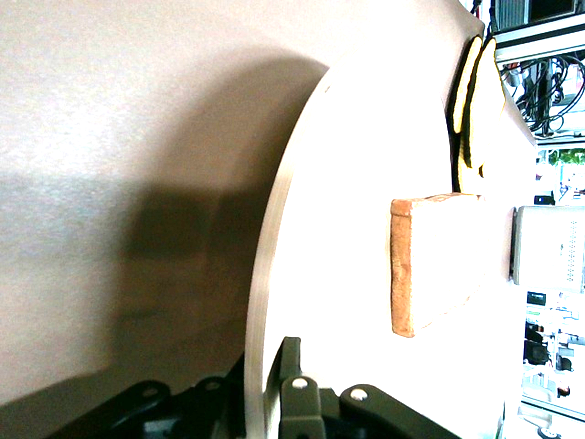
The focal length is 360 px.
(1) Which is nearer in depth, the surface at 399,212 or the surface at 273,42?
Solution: The surface at 273,42.
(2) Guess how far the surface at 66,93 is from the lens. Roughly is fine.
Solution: 12cm.
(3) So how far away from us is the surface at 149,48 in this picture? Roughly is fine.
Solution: 14cm.
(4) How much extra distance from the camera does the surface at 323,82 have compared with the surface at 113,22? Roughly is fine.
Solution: 4cm.
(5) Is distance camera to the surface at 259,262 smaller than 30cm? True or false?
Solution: True.
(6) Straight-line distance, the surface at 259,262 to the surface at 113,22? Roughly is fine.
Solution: 10cm.
